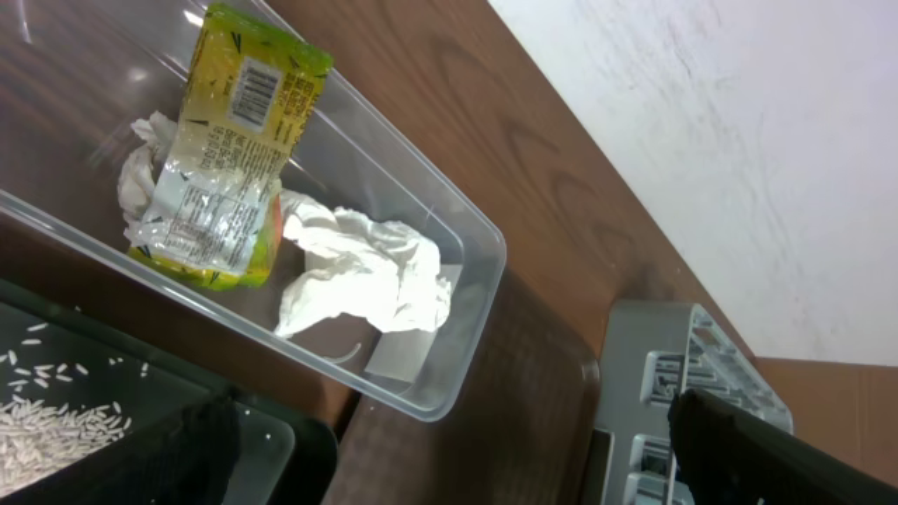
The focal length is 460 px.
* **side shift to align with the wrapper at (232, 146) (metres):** left by 0.10
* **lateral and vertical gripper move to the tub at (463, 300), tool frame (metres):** right by 0.01, then down by 0.09
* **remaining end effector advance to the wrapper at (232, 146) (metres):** 0.14
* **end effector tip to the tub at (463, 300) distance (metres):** 0.21
